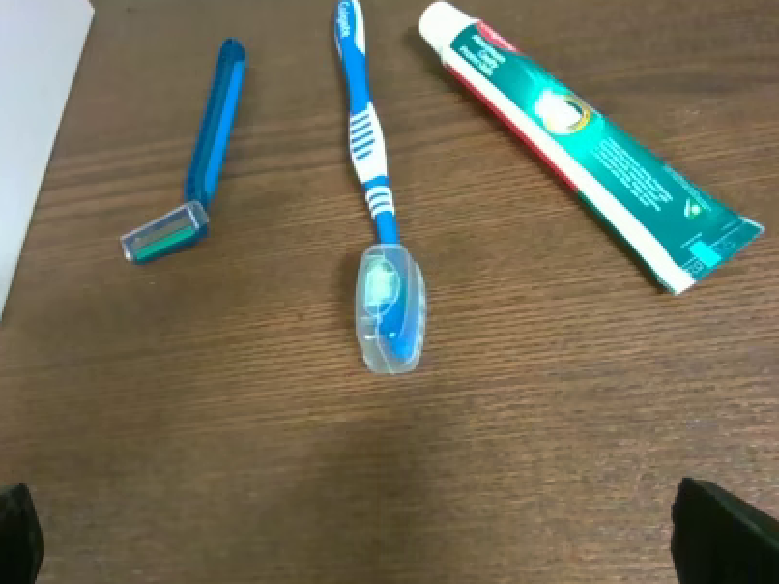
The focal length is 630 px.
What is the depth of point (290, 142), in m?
0.259
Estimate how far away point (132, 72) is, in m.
0.306
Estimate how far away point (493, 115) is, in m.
0.243
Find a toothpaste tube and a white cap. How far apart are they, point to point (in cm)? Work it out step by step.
Toothpaste tube: pixel (683, 233), depth ≈ 19.1 cm
White cap: pixel (443, 22), depth ≈ 24.3 cm
Offset across the image ≈ 10.8 cm
Depth offset = 24.3 − 19.1 = 5.2 cm
Straight-line distance = √(offset across the image² + depth offset²) = √(10.8² + 5.2²) = 12.0 cm
